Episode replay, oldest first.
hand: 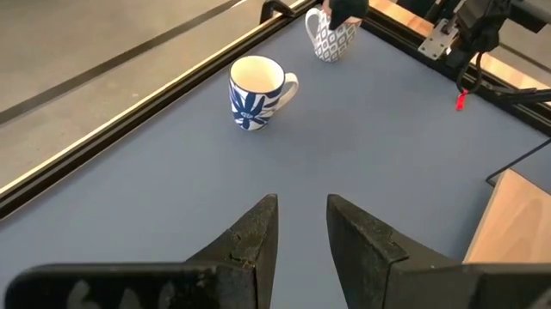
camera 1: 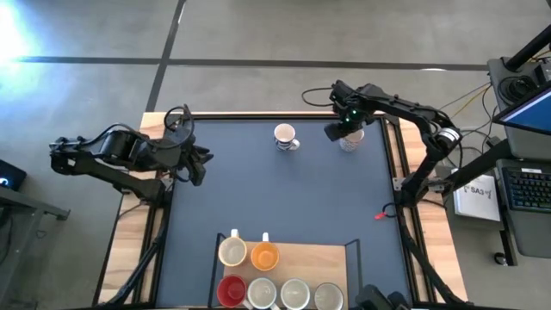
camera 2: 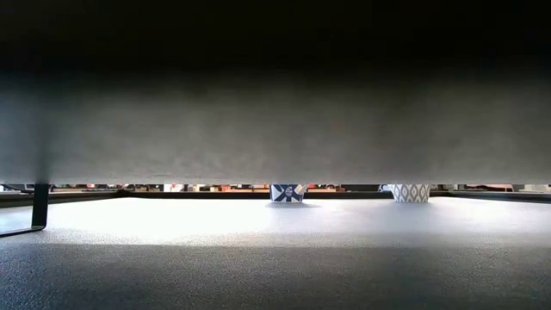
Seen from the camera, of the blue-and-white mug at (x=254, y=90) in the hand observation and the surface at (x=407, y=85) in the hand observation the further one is the surface at (x=407, y=85) in the hand observation.
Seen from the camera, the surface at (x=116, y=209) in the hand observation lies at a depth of 39.6 centimetres.
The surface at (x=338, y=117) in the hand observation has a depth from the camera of 54.1 centimetres.
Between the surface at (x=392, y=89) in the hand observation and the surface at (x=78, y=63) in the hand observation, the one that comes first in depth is the surface at (x=392, y=89) in the hand observation.
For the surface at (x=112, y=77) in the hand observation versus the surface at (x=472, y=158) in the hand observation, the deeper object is the surface at (x=112, y=77) in the hand observation.
